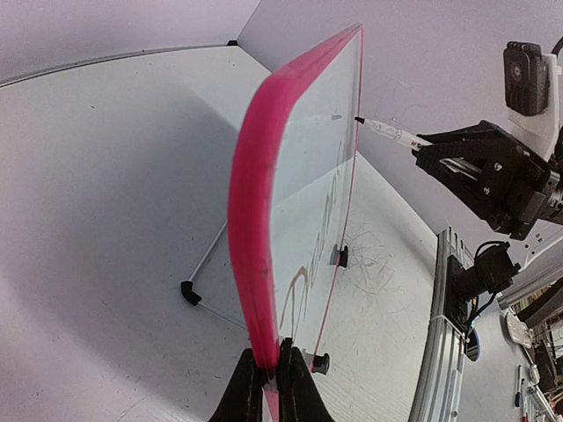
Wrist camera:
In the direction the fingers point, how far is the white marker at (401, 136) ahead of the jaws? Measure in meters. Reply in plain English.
The axial distance from the jaws to the white marker at (401, 136) is 0.143 meters.
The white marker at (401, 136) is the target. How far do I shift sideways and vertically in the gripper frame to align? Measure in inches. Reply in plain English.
To line the gripper up with the white marker at (401, 136) in its own frame, it should move 3.7 inches right and 1.8 inches up.
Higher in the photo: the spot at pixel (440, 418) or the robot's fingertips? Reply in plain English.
In the photo, the robot's fingertips appear higher than the spot at pixel (440, 418).
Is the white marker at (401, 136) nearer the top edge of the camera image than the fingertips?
Yes.
